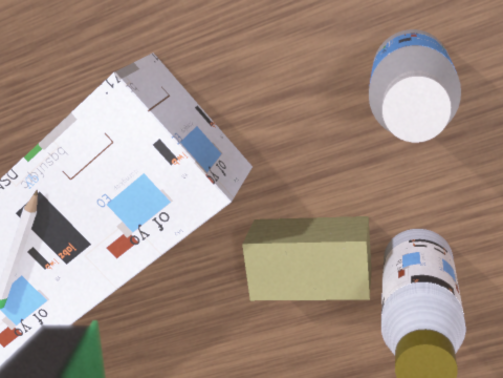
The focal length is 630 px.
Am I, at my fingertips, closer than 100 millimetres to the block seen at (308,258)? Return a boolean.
false
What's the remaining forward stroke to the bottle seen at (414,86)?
192 millimetres
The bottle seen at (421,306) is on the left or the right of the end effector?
right
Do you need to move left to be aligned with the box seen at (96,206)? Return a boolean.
true
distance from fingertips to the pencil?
320 millimetres
